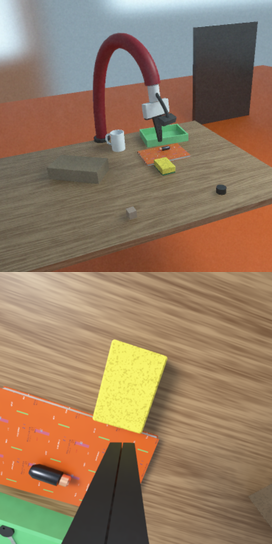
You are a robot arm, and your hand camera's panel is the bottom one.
Camera distance of the book seen at column 58, row 444?
24.4 cm
depth from camera for the plug seen at column 49, row 475
23.9 cm
Looking at this photo, would you say the key seen at column 8, row 533 is nearer to the camera than the sponge seen at column 128, row 386?
nope
